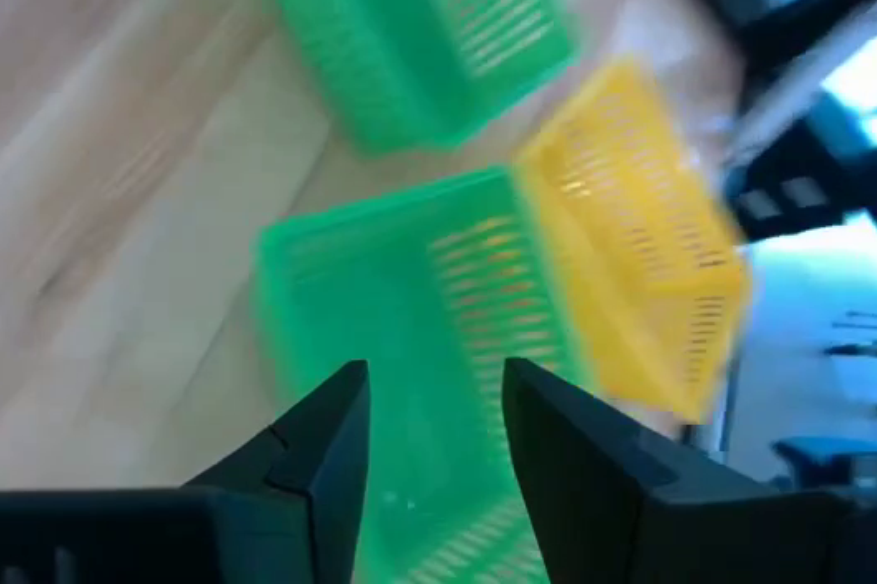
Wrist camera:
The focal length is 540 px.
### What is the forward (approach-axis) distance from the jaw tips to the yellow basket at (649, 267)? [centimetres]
21.4

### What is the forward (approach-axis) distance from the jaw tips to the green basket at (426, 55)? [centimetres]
19.3

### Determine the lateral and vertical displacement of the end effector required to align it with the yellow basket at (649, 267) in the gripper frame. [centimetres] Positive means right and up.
(14.9, -4.2)

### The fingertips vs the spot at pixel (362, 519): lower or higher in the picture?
higher

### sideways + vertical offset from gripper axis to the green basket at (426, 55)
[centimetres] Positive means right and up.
(0.9, 7.4)

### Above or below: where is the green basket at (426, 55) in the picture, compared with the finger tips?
above

